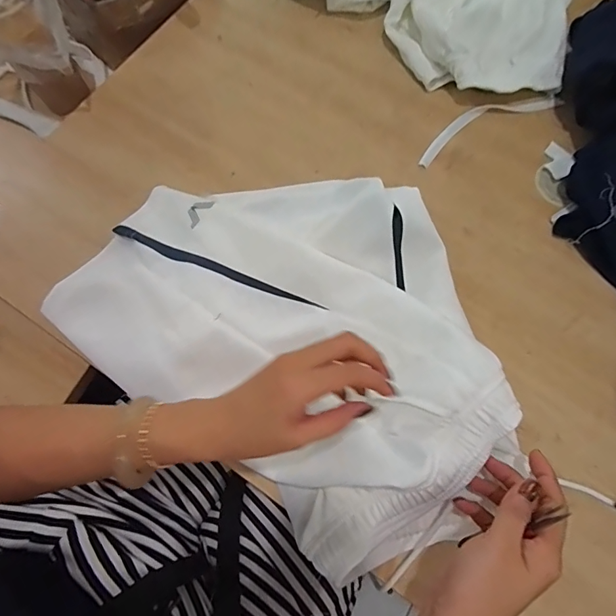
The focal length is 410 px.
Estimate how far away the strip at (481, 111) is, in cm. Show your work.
Edge pixels: (418, 164), (559, 99)
Real span ≈ 20.7 cm
Apparent span = √((559 − 418)² + (164 − 99)²) = 155 px
Distance = focal length × real span ÷ apparent span = 410 × 20.7 ÷ 155 = 54.8 cm
